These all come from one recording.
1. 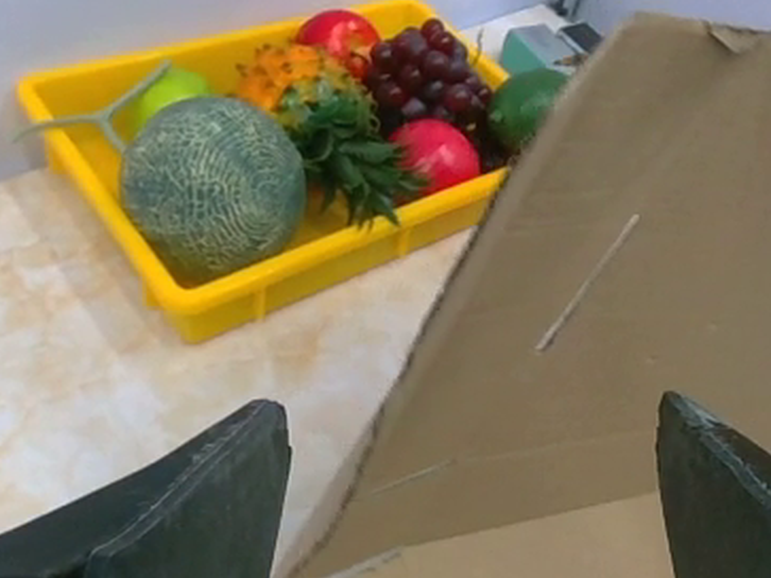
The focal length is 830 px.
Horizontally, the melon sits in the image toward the left.
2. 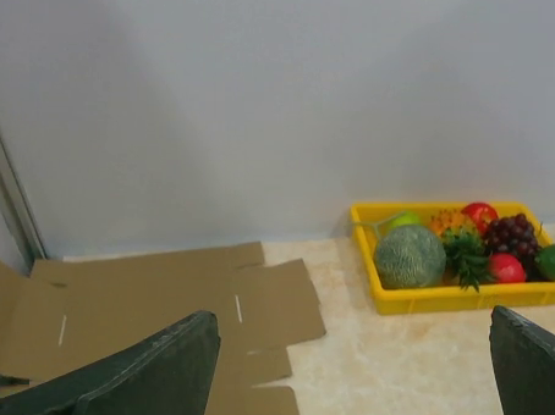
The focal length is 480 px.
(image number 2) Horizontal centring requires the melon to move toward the left.
